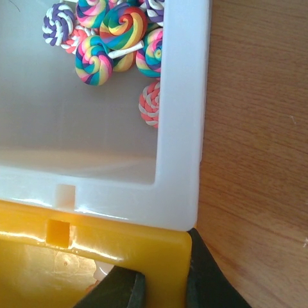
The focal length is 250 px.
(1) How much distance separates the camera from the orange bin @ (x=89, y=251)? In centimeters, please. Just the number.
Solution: 6.8
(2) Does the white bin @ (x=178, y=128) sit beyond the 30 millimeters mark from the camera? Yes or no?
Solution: yes
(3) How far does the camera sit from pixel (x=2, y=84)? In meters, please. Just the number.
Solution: 0.176
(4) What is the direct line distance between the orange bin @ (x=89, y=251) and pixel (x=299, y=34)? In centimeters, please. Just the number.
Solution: 12.7
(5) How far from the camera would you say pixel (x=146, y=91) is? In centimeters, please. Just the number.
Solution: 13.6
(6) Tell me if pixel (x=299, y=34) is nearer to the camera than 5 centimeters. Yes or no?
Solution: no
